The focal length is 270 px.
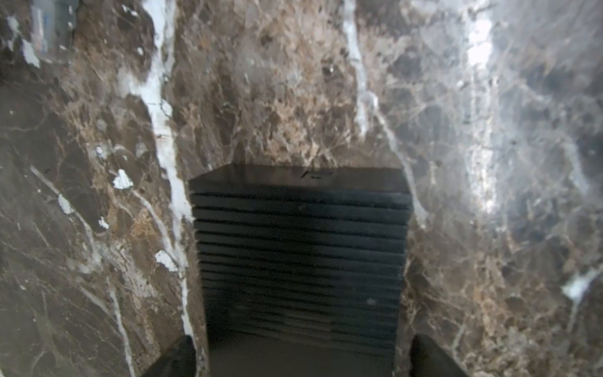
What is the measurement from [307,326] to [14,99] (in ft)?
0.532

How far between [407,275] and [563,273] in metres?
0.050

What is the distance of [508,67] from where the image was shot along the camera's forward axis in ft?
0.266

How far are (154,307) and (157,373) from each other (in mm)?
71

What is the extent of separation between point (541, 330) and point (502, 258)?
0.030 metres

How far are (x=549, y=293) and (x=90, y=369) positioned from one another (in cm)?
23.2

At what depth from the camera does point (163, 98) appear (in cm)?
10.9

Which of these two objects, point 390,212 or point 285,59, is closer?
point 390,212

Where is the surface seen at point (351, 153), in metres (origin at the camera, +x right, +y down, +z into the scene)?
(0.018, -0.012, 0.097)

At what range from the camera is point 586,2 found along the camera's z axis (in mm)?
74

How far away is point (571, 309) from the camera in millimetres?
91

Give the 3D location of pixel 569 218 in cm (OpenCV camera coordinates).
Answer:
(8.7, 0.9, 8.6)

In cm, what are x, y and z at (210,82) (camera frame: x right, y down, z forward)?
(-3.4, -3.7, 10.3)

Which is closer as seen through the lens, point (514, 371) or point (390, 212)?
point (390, 212)

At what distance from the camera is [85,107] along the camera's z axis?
119mm

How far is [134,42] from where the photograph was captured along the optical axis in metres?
0.107

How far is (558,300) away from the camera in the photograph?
0.302 feet

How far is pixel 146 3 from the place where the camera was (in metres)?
0.102

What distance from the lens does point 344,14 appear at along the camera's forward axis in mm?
88

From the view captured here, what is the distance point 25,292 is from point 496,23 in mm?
253

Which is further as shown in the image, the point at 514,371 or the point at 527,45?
the point at 514,371
